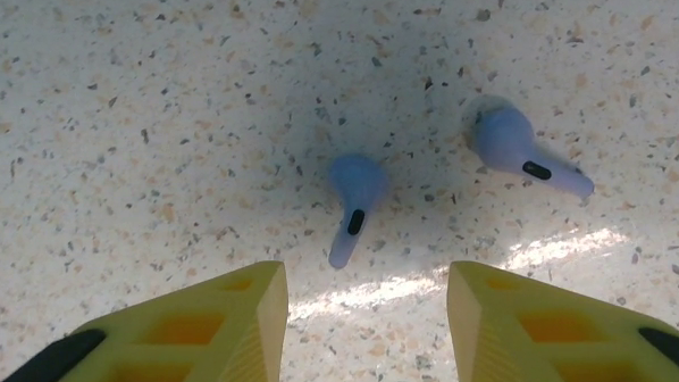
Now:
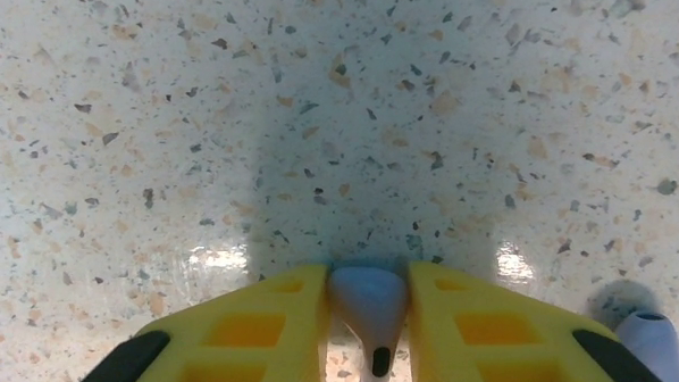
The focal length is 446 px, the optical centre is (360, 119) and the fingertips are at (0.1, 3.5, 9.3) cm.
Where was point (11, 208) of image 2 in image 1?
[66, 170]
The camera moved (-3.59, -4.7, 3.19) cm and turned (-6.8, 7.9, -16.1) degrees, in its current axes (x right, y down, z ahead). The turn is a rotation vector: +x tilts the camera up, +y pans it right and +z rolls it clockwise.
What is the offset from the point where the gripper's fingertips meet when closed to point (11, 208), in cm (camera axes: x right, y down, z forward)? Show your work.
Same point in image 1: (66, 170)
Lens distortion: small
Without the rotation = (66, 170) rotated by (6.8, -7.9, 16.1) degrees = (-28, 18)
Disparity in y = 18 - 208 = -190 px
Pixels from centre = 18 - 119 = -101 px
Depth = (focal length * move down - pixels from centre * move ahead) / disparity = (446 * (-4.7) - (-101) * 3.19) / (-190) = (-2096.2 - (-322.19)) / (-190) = -1774.01 / (-190) = 9.3 cm
Right of the camera = (x - centre x) * depth / focal length = (11 - 360) * 9.3 / 446 = -7.3 cm
Down from the camera = (y - centre y) * depth / focal length = (208 - 119) * 9.3 / 446 = 1.9 cm
Offset = (right, down, depth) - fingertips = (-7.3, 1.9, 9.3) - (0.1, 3.5, 9.3) = (-7.4, -1.6, 0.0) cm
Is that point where the fingertips would close? no
